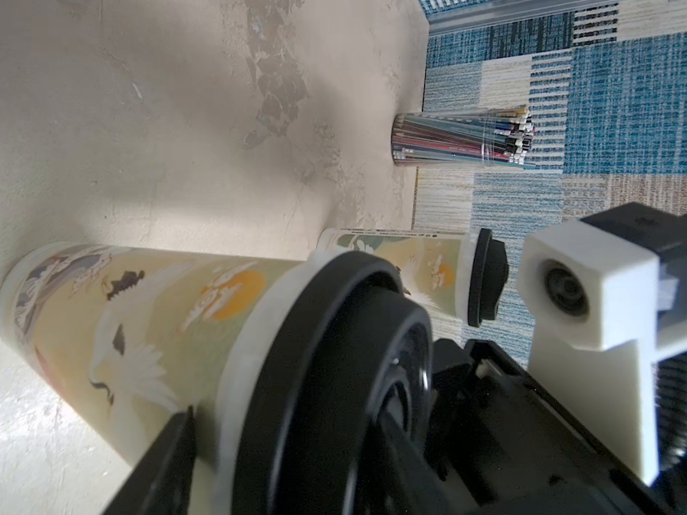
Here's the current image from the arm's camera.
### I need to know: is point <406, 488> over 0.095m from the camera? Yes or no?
no

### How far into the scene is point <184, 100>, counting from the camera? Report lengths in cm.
22.2cm

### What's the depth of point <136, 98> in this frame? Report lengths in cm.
19.4cm

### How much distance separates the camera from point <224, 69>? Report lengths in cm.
24.8cm

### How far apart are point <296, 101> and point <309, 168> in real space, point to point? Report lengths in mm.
63mm

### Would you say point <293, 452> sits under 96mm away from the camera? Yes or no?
yes

